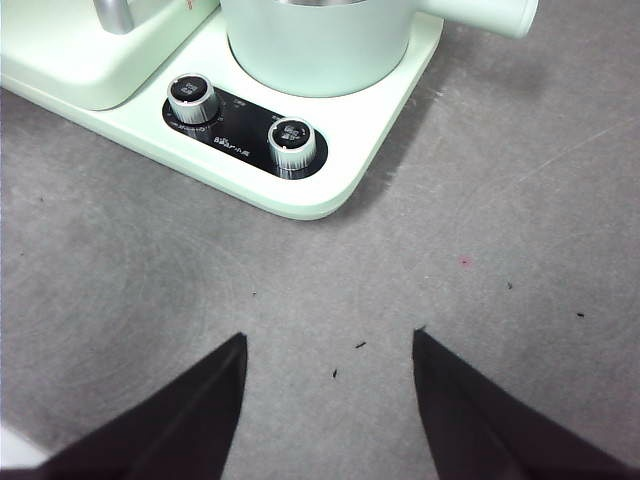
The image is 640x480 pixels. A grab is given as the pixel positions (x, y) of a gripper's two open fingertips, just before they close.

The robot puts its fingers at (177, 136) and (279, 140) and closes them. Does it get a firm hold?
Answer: No

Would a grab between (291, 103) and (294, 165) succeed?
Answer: No

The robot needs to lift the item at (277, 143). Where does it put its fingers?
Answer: [[255, 151], [329, 147]]

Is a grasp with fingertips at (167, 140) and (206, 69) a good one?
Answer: Yes

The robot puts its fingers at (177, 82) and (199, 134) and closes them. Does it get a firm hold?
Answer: Yes

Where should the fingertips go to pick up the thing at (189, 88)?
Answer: [[159, 115], [231, 96]]

